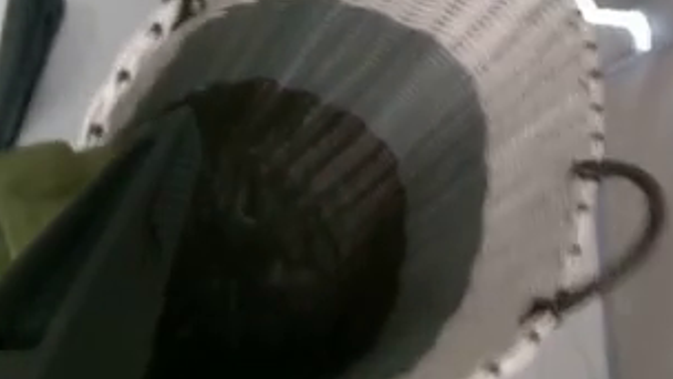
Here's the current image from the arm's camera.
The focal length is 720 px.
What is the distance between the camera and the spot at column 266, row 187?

35 inches.

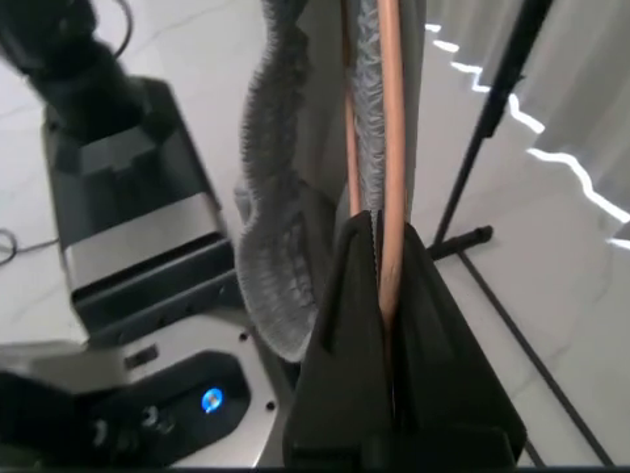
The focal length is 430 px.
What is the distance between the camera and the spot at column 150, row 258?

15 inches.

